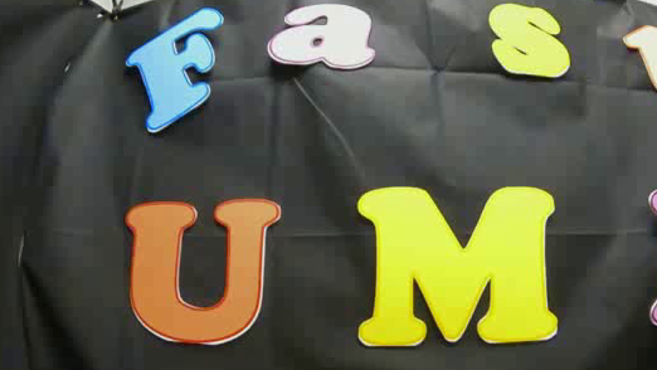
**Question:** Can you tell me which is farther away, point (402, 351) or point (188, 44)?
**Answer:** It's point (188, 44).

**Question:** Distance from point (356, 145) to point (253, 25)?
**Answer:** It's about 17.9 inches.

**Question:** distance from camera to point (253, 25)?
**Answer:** 34.7 inches, roughly.

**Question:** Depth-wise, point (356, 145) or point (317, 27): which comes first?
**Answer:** That's point (356, 145).

